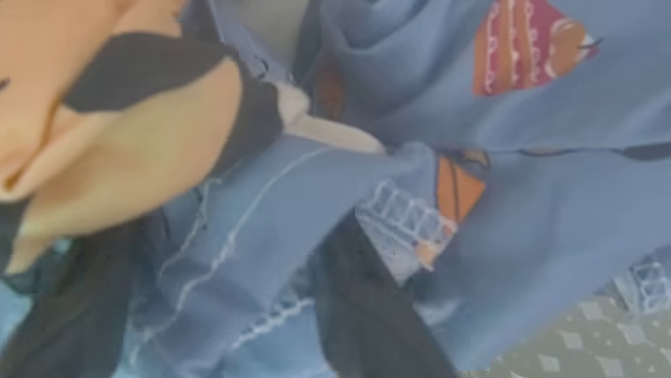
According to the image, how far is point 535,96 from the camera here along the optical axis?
4.23 inches

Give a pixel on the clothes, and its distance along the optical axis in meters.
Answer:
(553, 38), 0.107 meters

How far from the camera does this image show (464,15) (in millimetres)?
112

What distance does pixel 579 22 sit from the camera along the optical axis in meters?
0.11

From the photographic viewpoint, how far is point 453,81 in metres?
0.11
